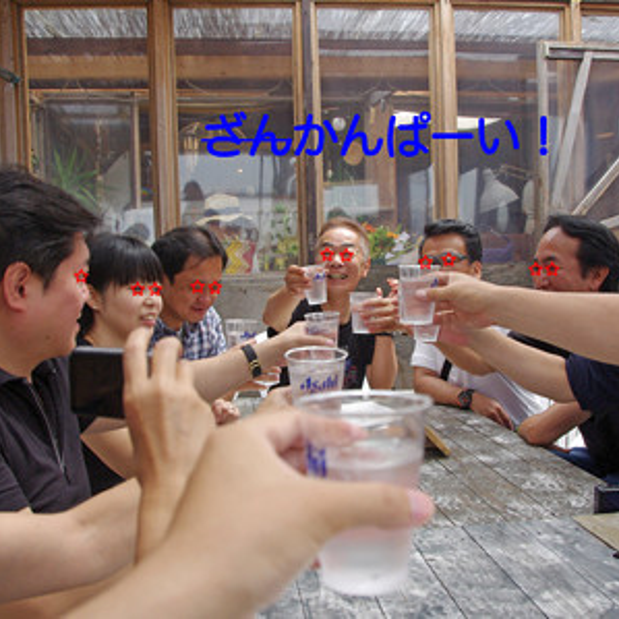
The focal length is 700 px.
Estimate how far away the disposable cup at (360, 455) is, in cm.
42.7
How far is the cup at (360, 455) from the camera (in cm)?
42.7
